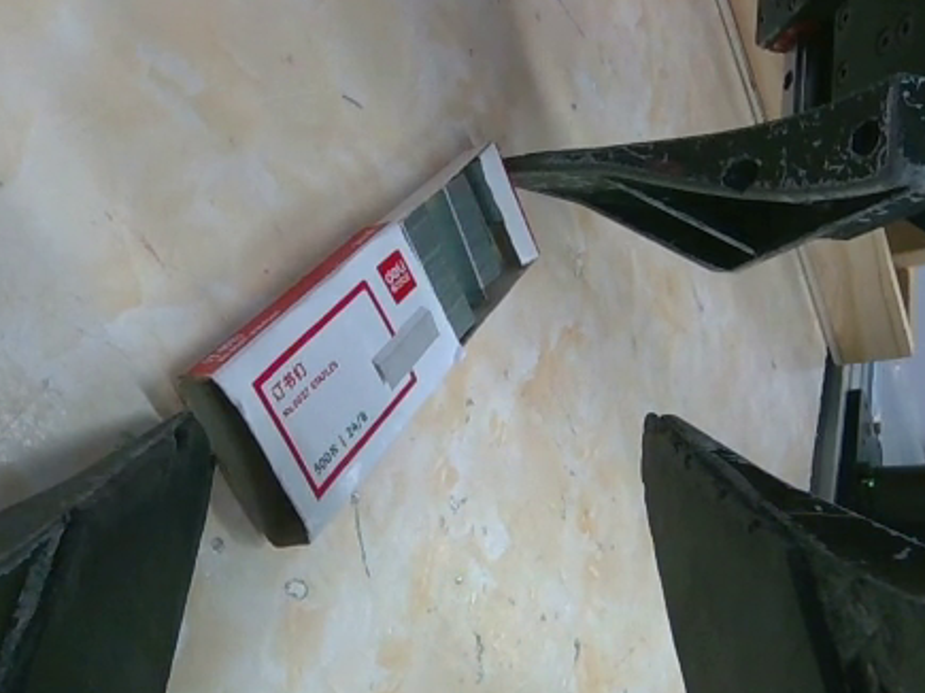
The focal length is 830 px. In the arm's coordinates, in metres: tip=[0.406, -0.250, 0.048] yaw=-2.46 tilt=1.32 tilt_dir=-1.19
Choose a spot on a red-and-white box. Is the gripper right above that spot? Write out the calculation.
Red-and-white box: at (307, 394)
Where the gripper would land: (336, 451)
Offset right in the picture ~ -0.009 m
Offset up in the picture ~ 0.010 m
Picture right, in the arm's axes = (cos(yaw), sin(yaw)) = (cos(-2.46), sin(-2.46)) = (-0.777, -0.630)
Picture up, in the arm's axes = (-sin(yaw), cos(yaw)) = (0.630, -0.777)
Move = offset right * picture right + offset up * picture up = -0.009 * (-0.777, -0.630) + 0.010 * (0.630, -0.777) = (0.013, -0.002) m
Goal = tip + move = (0.406, -0.250) + (0.013, -0.002) = (0.419, -0.252) m
Distance to move = sqrt(0.013**2 + (-0.002)**2) = 0.013 m
Lined up (within 0.02 m)? 0.013 < 0.02, so yes
